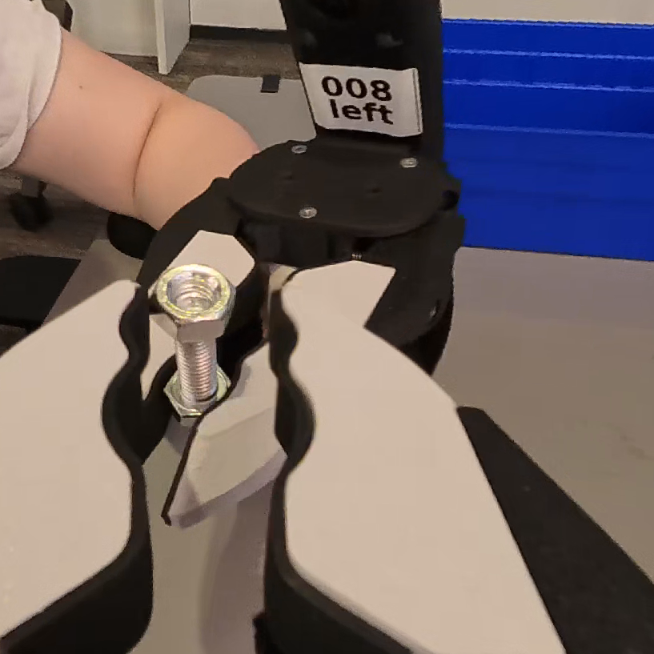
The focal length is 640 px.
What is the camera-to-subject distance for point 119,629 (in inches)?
2.69

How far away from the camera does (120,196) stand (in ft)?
1.521

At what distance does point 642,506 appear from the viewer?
36.5 cm

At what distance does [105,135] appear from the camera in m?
0.427

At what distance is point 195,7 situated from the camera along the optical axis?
2.742m
